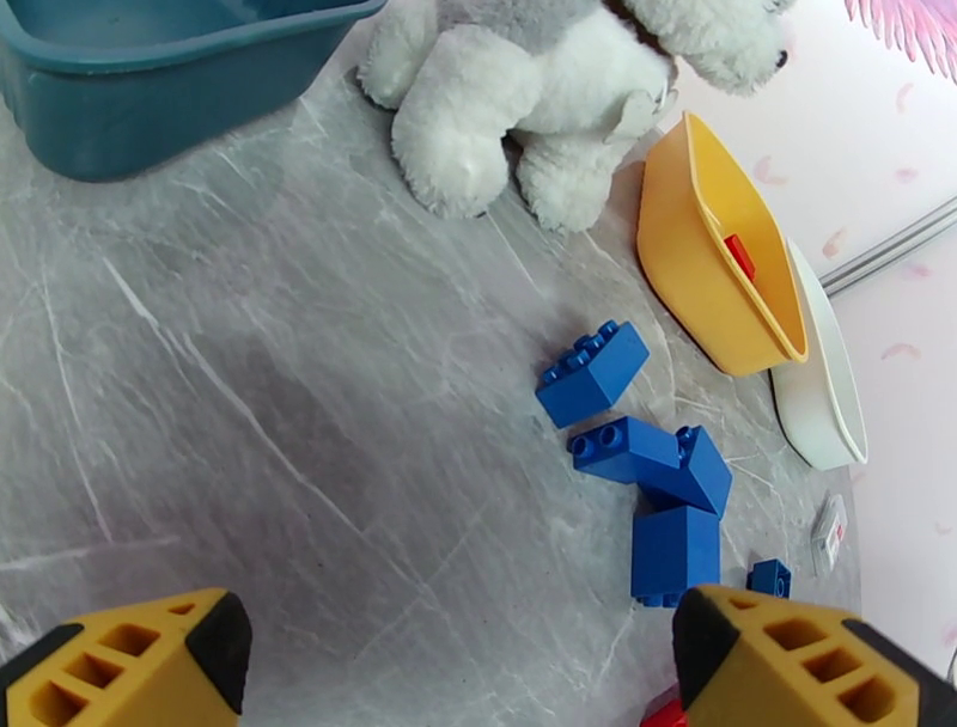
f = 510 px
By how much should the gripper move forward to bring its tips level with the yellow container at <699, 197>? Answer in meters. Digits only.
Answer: 0.220
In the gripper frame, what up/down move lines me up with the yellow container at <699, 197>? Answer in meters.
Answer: 0.058 up
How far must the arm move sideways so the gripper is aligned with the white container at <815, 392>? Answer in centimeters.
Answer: 30.1 to the right
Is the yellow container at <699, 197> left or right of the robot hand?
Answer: right
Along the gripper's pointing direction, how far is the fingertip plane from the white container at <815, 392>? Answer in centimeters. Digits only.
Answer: 24.5
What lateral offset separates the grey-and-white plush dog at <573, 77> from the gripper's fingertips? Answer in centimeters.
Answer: 4.3 to the right
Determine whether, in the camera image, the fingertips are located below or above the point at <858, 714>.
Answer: above
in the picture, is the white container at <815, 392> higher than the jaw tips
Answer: yes
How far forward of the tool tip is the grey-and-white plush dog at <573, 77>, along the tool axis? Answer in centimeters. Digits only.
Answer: 15.0
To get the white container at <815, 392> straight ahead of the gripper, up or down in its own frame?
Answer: down
